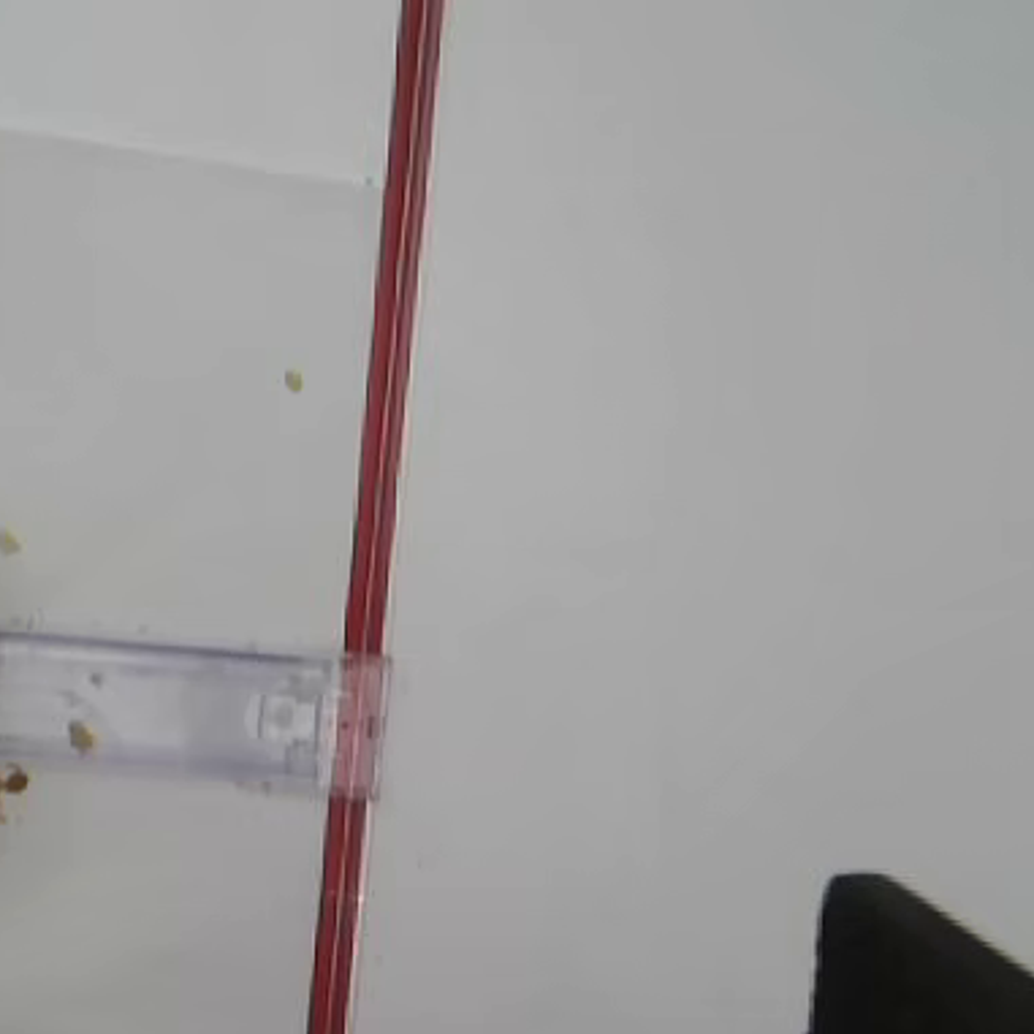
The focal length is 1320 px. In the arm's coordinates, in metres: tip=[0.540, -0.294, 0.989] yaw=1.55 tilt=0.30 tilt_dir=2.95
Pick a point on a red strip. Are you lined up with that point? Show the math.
Red strip: pixel (373, 609)
Where the gripper would land: (307, 667)
Error right in the picture: about 0.017 m
Error up in the picture: about 0.015 m
Picture right, in the arm's axes = (cos(yaw), sin(yaw)) = (cos(1.55), sin(1.55)) = (0.021, 1.000)
Picture up, in the arm's axes = (-sin(yaw), cos(yaw)) = (-1.000, 0.021)
Move = error right * picture right + error up * picture up = 0.017 * (0.021, 1.000) + 0.015 * (-1.000, 0.021) = (-0.015, 0.017) m
New position = tip + move = (0.540, -0.294) + (-0.015, 0.017) = (0.525, -0.277) m
Length of the move = sqrt((-0.015)^2 + 0.017^2) = 0.023 m
Lined up (within 0.02 m)? 0.023 >= 0.02, so no
